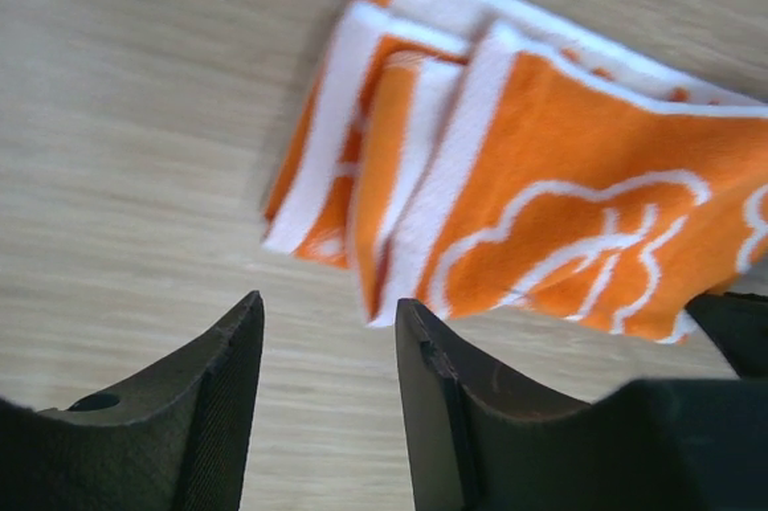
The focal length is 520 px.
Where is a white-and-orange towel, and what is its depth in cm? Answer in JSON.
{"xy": [490, 158], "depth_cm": 21.0}
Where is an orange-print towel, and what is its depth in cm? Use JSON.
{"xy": [592, 201], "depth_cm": 21.8}
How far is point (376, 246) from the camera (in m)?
0.208
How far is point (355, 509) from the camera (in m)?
0.346
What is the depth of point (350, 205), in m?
0.215
